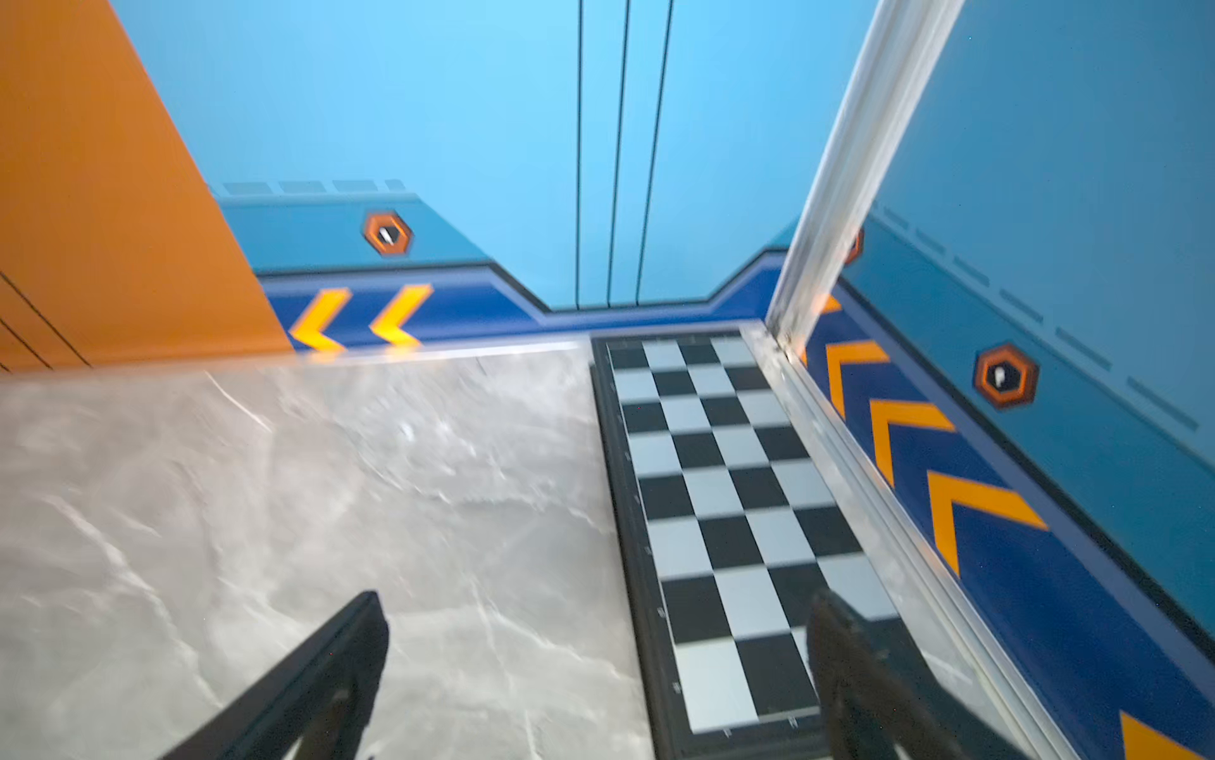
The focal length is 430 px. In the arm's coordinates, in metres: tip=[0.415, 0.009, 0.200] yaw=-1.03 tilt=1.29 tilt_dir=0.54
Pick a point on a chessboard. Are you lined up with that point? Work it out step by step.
Chessboard: pixel (717, 501)
Where the gripper would land if lowered straight down: below the picture
Offset right in the picture ≈ 0.093 m
Offset up in the picture ≈ 0.133 m
Picture right, in the arm's axes = (cos(yaw), sin(yaw)) = (cos(-1.03), sin(-1.03)) = (0.515, -0.857)
Picture up, in the arm's axes = (-sin(yaw), cos(yaw)) = (0.857, 0.515)
Move = offset right × picture right + offset up × picture up = 0.093 × (0.515, -0.857) + 0.133 × (0.857, 0.515) = (0.162, -0.011) m
New position = tip + move = (0.415, 0.009) + (0.162, -0.011) = (0.577, -0.002) m
Distance to move = √(0.162² + (-0.011)²) = 0.162 m
Lined up (within 0.02 m)? 0.162 ≥ 0.02, so no
